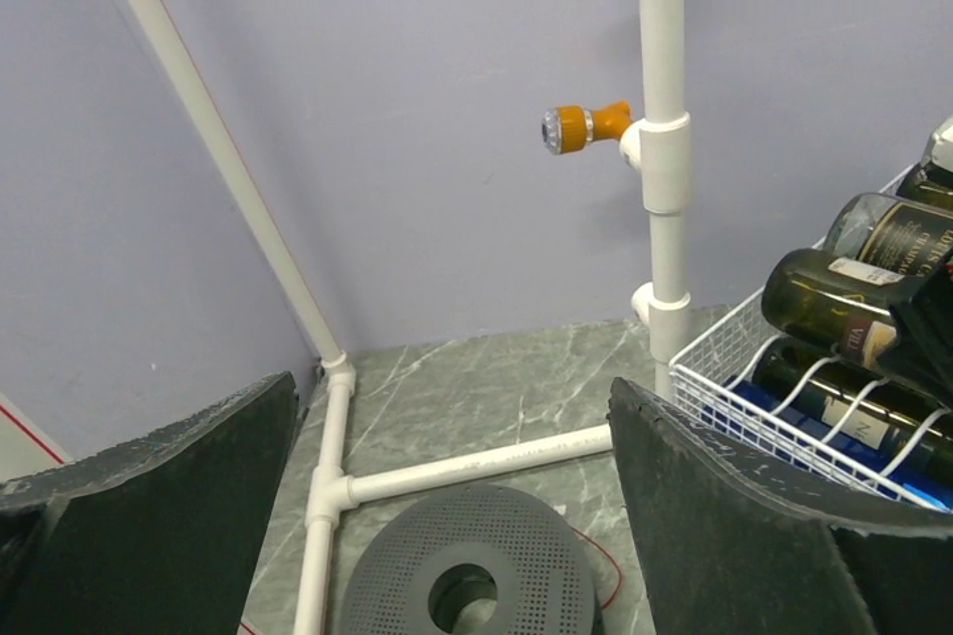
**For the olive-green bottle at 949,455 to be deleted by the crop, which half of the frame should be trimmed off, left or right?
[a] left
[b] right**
b

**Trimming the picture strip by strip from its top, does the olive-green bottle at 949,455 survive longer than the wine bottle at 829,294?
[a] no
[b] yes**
b

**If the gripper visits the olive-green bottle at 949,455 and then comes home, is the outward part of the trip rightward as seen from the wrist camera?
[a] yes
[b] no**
a

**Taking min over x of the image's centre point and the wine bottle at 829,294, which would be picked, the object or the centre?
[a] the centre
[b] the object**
a

